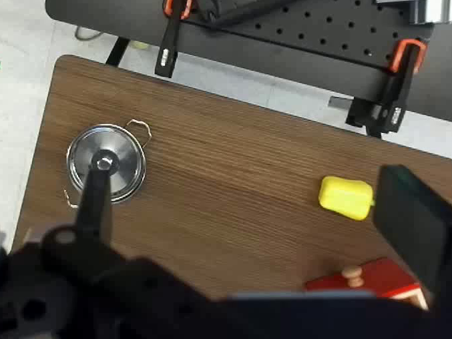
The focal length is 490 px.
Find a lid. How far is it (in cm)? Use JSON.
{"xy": [107, 143], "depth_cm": 63.8}
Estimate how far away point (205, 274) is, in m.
0.658
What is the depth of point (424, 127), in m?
1.331
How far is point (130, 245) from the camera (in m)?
0.659
